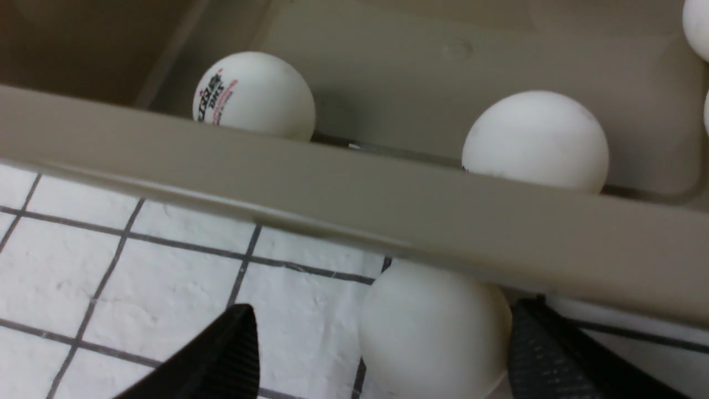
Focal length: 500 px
Determine the distance from the spot at (611, 168) to the spot at (631, 88). Use cm. Roughly is fine.
4 cm
Distance of the spot at (631, 88) from camera < 8 cm?
no
Now find how far the spot at (525, 306) is from the spot at (315, 37). Use cm. Roughly is fine.
15 cm
How far does the spot at (669, 148) lie from the point of view of this shot in cm? Roughly is fine.
17 cm
Is it the spot at (315, 37) or the spot at (631, 180) that's farther from the camera?
the spot at (315, 37)
I'd like the distance from the camera to the spot at (525, 306). Use cm. Roughly is fine.
11 cm
